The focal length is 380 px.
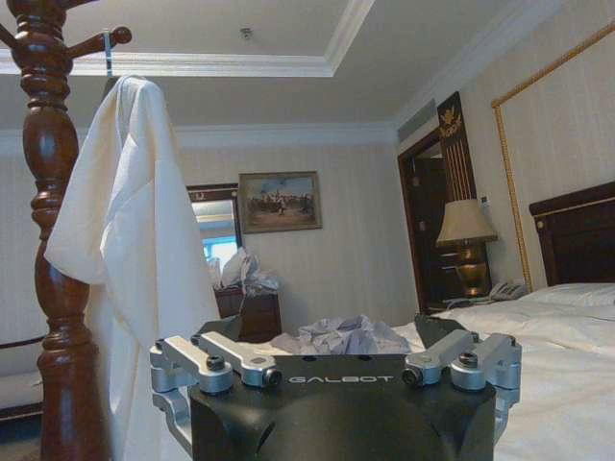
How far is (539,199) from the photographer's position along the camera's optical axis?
244.4 centimetres

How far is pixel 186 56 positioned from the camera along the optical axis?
2.802m

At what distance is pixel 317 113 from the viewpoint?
12.576 feet

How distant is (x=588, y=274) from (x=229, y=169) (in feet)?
10.048

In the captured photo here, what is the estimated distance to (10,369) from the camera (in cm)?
307.2

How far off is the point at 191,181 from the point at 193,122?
1.884 feet

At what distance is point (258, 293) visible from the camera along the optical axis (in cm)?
320.6

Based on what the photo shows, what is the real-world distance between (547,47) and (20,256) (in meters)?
4.314

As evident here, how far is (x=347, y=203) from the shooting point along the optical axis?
4.073 metres

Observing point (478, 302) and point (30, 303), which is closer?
point (478, 302)

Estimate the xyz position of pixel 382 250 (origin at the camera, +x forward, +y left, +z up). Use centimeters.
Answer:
(409.3, -79.2, -15.7)

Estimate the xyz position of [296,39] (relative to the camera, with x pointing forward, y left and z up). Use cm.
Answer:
(278.0, 9.6, 144.6)

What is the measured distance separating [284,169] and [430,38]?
1.820 meters

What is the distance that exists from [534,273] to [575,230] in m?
0.470

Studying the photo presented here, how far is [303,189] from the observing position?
13.027ft

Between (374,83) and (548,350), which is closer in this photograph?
(548,350)

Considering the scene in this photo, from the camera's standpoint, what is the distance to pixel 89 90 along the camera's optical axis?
2.881 meters

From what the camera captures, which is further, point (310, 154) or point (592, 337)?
point (310, 154)

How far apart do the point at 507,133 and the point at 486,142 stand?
214 millimetres

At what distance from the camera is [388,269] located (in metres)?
4.082

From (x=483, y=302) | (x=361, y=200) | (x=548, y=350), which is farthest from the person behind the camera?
(x=361, y=200)

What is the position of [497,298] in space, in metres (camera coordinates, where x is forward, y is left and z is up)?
(2.452, -1.221, -0.407)

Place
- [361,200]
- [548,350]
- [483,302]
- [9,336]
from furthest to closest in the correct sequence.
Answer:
[361,200]
[9,336]
[483,302]
[548,350]
